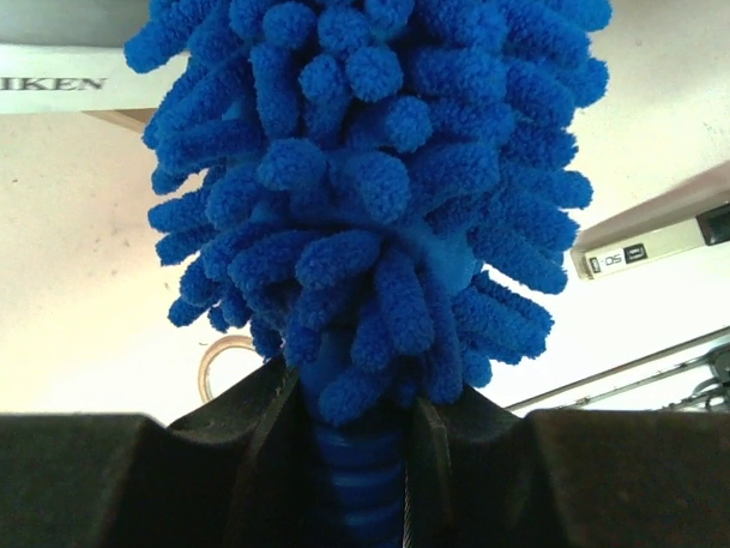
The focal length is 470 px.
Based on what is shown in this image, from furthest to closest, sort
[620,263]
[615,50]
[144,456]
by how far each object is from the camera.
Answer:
1. [615,50]
2. [620,263]
3. [144,456]

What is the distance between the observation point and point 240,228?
0.320 feet

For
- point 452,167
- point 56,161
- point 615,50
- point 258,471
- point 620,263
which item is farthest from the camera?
point 56,161

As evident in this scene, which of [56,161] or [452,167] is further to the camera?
[56,161]

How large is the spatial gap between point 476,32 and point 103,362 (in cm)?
53.5

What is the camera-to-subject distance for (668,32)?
1.286 ft

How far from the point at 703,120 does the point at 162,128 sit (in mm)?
448

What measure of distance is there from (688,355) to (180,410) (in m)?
0.49

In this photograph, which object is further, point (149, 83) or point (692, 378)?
point (692, 378)

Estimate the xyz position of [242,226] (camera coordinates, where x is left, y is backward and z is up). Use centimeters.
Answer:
(2.5, -9.8, 1.0)

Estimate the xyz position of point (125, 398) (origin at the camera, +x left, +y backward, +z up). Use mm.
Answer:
(258, -499, -134)

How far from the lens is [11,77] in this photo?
0.12 m

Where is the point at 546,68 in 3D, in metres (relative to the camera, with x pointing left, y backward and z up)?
(-0.033, -0.086, 0.038)

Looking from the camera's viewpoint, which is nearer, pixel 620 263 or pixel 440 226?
pixel 440 226

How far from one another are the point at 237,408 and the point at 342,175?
0.152 feet

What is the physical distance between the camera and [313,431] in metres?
0.10

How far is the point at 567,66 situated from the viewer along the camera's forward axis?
3.39 inches

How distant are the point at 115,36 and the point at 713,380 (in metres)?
0.48

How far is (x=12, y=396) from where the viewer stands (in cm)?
52.4

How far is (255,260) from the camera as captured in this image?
0.299ft

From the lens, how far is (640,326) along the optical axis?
409mm

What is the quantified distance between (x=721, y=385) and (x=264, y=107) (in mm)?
465

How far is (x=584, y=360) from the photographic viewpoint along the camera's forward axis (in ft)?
1.38
